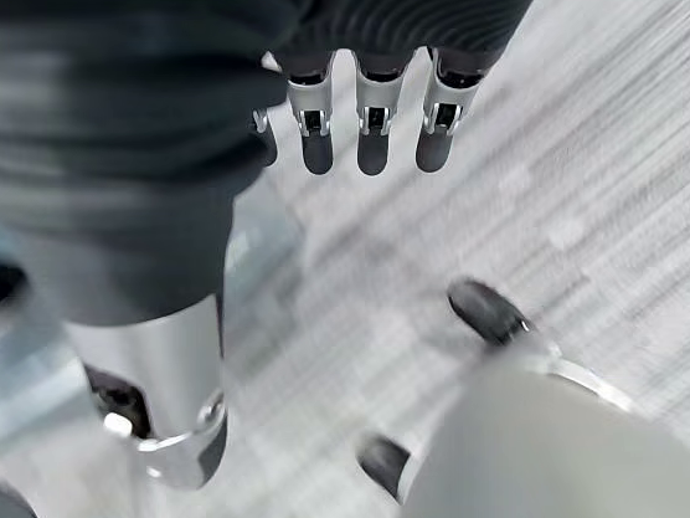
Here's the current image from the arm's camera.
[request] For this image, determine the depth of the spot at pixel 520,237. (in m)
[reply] 0.576 m
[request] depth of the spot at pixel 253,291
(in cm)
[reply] 67.2 cm
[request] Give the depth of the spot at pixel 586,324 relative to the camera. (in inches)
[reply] 21.7 in
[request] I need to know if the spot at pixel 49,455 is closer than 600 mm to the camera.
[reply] nope
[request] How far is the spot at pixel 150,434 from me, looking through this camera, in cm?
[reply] 7.3 cm
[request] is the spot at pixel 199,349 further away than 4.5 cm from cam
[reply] yep
